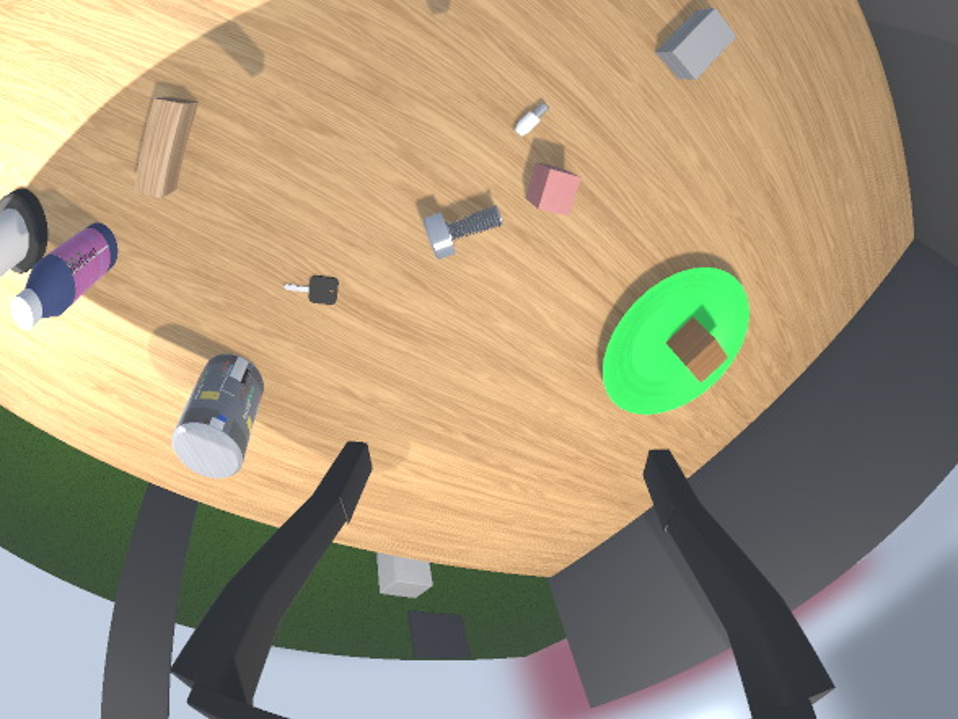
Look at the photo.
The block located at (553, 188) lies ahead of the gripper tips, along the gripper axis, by 0.22 m.
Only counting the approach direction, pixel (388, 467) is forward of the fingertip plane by 0.29 m.
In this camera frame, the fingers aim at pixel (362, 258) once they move up.
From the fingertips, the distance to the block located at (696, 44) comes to 0.37 m.
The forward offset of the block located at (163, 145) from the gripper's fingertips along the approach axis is 0.14 m.
